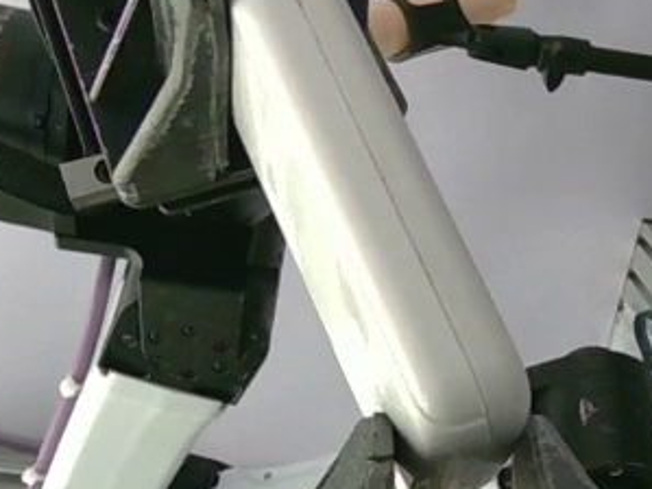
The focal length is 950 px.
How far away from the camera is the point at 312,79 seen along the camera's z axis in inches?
5.34

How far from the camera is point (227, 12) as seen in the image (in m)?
0.150

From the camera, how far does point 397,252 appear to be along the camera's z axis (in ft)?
0.410

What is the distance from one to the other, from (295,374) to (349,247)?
2.207 ft

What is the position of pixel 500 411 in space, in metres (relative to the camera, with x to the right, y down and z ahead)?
(0.023, 0.022, 0.119)

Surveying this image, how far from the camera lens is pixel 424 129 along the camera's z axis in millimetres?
727

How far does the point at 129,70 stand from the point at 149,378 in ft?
0.652

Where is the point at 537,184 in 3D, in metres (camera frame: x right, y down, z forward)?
(0.169, -0.047, 0.737)

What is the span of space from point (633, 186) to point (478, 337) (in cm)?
65.7

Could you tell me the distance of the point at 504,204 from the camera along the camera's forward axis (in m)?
0.744

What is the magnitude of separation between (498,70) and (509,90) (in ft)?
0.057

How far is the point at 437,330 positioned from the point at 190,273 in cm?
22.7

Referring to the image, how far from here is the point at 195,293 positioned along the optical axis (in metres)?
0.342

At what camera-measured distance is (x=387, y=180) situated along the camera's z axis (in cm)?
12.9

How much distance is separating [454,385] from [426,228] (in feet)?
0.071

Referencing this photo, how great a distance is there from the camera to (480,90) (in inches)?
28.12

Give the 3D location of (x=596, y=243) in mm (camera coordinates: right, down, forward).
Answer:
(223, -1, 753)

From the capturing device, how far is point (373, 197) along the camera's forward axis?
12.8 cm
